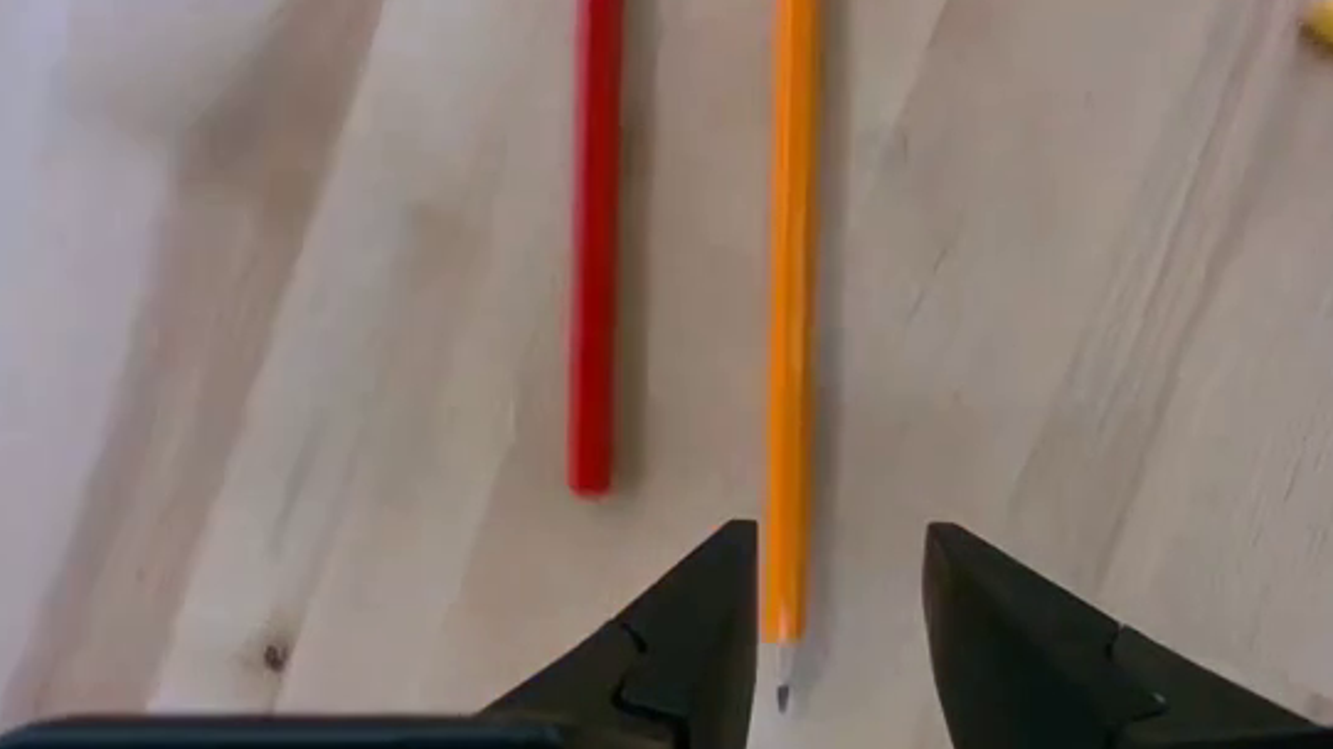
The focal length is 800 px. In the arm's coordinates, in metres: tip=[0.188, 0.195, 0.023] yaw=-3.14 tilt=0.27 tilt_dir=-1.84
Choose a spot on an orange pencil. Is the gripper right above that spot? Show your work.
Orange pencil: pixel (794, 328)
Where the gripper would land: (822, 509)
Gap right in the image ≈ -0.006 m
Gap up in the image ≈ 0.033 m
Image right, in the arm's axes = (cos(yaw), sin(yaw)) = (cos(-3.14), sin(-3.14)) = (-1.000, -0.002)
Image up, in the arm's axes = (-sin(yaw), cos(yaw)) = (0.002, -1.000)
Move = gap right * image right + gap up * image up = -0.006 * (-1.000, -0.002) + 0.033 * (0.002, -1.000) = (0.006, -0.033) m
Target = tip + move = (0.188, 0.195) + (0.006, -0.033) = (0.194, 0.162) m
Length of the move = sqrt(0.006^2 + (-0.033)^2) = 0.034 m
Lined up (within 0.02 m)? 0.034 >= 0.02, so no
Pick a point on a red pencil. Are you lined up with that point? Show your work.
Red pencil: pixel (597, 94)
Where the gripper would land: (822, 509)
Gap right in the image ≈ -0.039 m
Gap up in the image ≈ 0.072 m
Image right, in the arm's axes = (cos(yaw), sin(yaw)) = (cos(-3.14), sin(-3.14)) = (-1.000, -0.002)
Image up, in the arm's axes = (-sin(yaw), cos(yaw)) = (0.002, -1.000)
Move = gap right * image right + gap up * image up = -0.039 * (-1.000, -0.002) + 0.072 * (0.002, -1.000) = (0.039, -0.072) m
Target = tip + move = (0.188, 0.195) + (0.039, -0.072) = (0.227, 0.123) m
Length of the move = sqrt(0.039^2 + (-0.072)^2) = 0.082 m
Lined up (within 0.02 m)? 0.082 >= 0.02, so no
